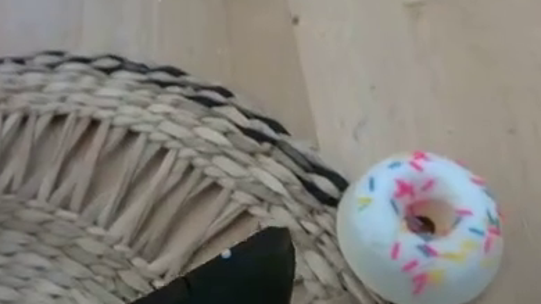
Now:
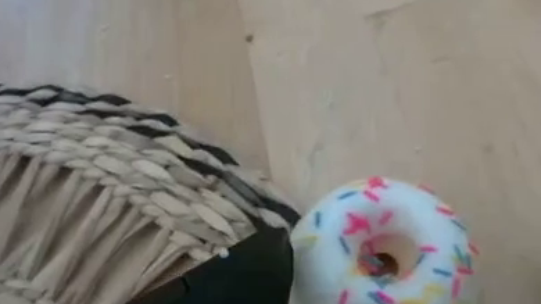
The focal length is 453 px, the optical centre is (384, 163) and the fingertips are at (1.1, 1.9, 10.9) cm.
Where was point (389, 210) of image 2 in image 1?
[431, 178]
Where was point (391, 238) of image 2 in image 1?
[432, 202]
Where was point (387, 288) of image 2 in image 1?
[432, 242]
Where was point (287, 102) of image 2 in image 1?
[332, 80]
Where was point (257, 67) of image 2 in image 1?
[303, 47]
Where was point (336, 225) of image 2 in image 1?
[387, 189]
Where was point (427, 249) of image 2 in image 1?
[464, 212]
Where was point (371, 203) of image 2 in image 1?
[415, 172]
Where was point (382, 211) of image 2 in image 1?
[425, 180]
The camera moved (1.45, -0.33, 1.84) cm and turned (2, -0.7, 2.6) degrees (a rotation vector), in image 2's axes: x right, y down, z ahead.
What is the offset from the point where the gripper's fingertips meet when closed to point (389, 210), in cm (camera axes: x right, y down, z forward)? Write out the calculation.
Same point in image 1: (431, 178)
Lens distortion: small
Without the rotation = (431, 178) rotated by (-2, 0.7, -2.6) degrees = (438, 192)
Shift in x = 438 − 389 = 49 px
Pixels from centre = 438 − 384 = 54 px
Depth = (focal length × move right − pixels from centre × move ahead) / shift = (453 × 1.45 − 54 × 1.84) / 49 = (656.85 − 99.36) / 49 = 557.49 / 49 = 11.4 cm
Right of the camera = (x − centre x) × depth / focal length = (389 − 384) × 11.4 / 453 = 0.1 cm
Down from the camera = (y − centre y) × depth / focal length = (210 − 163) × 11.4 / 453 = 1.2 cm
Offset = (right, down, depth) − fingertips = (0.1, 1.2, 11.4) − (1.1, 1.9, 10.9) = (-1.0, -0.7, 0.5) cm
Between the fingers? maybe
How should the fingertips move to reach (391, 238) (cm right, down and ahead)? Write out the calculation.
Same point in image 1: (432, 202)
Lens distortion: small
Without the rotation = (432, 202) rotated by (-2, 0.7, -2.6) degrees = (440, 216)
Shift in x = 440 − 391 = 49 px
Pixels from centre = 440 − 384 = 56 px
Depth = (focal length × move right − pixels from centre × move ahead) / shift = (453 × 1.45 − 56 × 1.84) / 49 = (656.85 − 103.04) / 49 = 553.81 / 49 = 11.3 cm
Right of the camera = (x − centre x) × depth / focal length = (391 − 384) × 11.3 / 453 = 0.2 cm
Down from the camera = (y − centre y) × depth / focal length = (238 − 163) × 11.3 / 453 = 1.9 cm
Offset = (right, down, depth) − fingertips = (0.2, 1.9, 11.3) − (1.1, 1.9, 10.9) = (-0.9, 0.0, 0.4) cm
Between the fingers? yes
